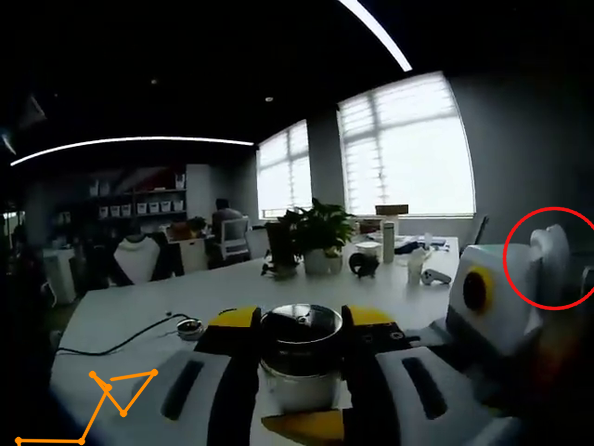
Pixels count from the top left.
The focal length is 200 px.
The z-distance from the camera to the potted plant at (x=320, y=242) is 3.0 feet.
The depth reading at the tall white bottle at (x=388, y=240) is 3.2 feet.
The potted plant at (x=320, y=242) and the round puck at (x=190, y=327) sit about 2.3 feet from each other.
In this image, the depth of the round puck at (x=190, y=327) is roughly 0.9 feet.
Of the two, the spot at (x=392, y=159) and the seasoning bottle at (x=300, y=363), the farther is the spot at (x=392, y=159).
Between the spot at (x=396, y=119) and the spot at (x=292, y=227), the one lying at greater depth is the spot at (x=396, y=119).
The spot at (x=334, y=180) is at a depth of 9.0 feet.
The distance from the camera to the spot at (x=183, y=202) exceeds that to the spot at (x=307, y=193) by 3.1 feet.
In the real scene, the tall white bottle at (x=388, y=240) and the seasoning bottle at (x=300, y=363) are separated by 3.4 feet, point to point.
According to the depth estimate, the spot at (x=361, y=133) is 7.8 feet from the camera.
